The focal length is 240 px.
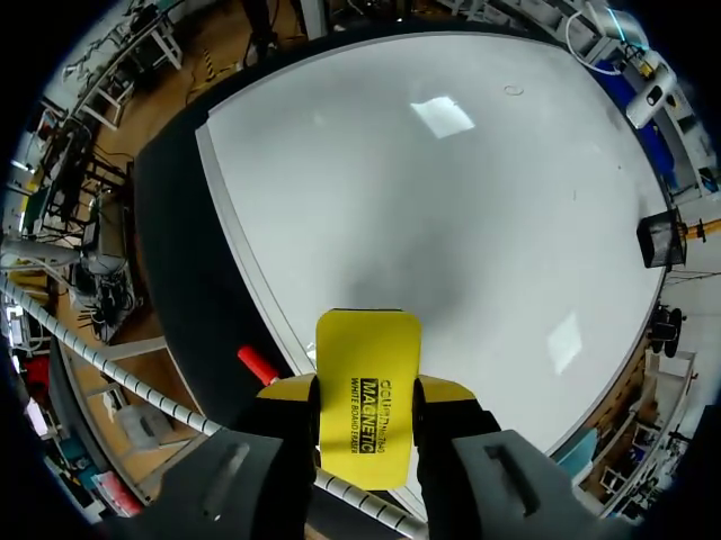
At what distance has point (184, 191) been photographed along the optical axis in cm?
18.8

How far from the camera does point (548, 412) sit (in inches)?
6.62

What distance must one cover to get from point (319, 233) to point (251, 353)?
11.4 centimetres

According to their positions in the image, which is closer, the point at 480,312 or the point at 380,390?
the point at 380,390

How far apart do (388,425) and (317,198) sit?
0.17 m

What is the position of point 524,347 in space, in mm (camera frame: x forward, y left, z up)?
(174, -144, -65)

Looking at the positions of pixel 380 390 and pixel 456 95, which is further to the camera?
pixel 456 95

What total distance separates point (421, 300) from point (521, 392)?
5.49 inches

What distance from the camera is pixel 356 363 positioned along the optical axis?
0.10 metres

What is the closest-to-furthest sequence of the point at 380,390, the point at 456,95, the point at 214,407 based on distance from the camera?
1. the point at 380,390
2. the point at 214,407
3. the point at 456,95

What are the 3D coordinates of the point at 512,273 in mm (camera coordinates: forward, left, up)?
(179, -127, 1)

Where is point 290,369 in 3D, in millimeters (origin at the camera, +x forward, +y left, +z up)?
(176, 62, -77)

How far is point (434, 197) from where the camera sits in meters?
0.18

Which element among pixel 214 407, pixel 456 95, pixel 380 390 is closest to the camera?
pixel 380 390

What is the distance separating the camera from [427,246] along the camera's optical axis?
181 millimetres

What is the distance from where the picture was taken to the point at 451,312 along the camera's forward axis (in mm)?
177

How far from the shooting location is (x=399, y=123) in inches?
7.49

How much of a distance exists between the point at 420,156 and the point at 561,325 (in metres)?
0.21

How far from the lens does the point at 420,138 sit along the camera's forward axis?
0.619 ft

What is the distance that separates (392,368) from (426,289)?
9.3cm

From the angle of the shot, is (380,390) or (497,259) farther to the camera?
(497,259)

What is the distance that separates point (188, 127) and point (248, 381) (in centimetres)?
30.9

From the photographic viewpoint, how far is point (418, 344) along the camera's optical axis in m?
0.10
